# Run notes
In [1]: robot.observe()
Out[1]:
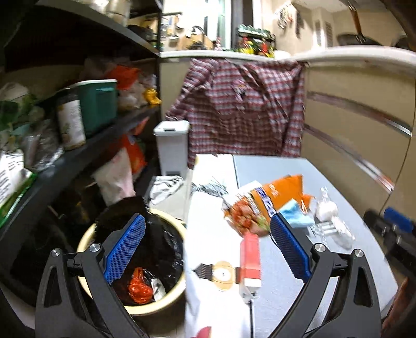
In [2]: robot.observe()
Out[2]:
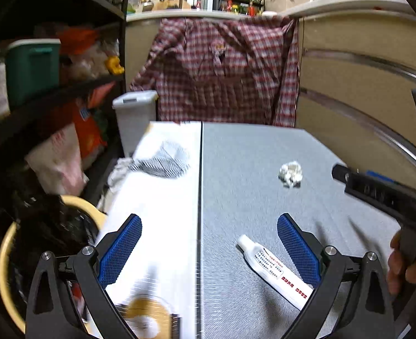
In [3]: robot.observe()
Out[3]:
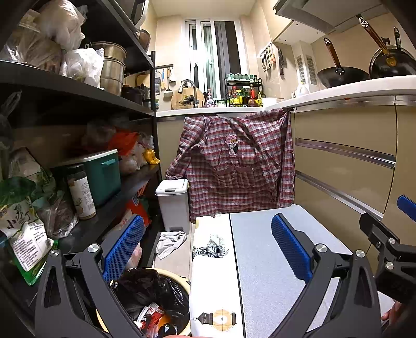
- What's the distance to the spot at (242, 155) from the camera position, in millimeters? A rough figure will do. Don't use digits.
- one thousand thirty-one millimetres
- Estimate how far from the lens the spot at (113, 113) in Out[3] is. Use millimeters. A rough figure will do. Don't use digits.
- six hundred seventy millimetres
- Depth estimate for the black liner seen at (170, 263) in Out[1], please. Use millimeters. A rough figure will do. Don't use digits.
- three hundred seven millimetres
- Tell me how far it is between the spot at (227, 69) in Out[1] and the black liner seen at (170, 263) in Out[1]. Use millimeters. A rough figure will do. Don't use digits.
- one thousand seventy-seven millimetres
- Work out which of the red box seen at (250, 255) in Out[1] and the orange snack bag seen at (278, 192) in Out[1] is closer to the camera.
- the red box
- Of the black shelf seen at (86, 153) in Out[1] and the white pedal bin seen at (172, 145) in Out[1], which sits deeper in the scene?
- the white pedal bin
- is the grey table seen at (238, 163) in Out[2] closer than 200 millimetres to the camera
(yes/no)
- no
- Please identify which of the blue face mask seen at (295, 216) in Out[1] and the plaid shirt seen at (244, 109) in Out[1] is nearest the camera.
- the blue face mask
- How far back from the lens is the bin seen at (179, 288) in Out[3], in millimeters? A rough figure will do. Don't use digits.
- three hundred forty-five millimetres
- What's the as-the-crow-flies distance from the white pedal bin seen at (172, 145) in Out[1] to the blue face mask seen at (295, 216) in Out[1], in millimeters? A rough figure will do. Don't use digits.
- seven hundred sixty-one millimetres
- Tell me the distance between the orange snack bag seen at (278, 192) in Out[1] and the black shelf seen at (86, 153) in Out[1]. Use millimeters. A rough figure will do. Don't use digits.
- four hundred sixty-two millimetres
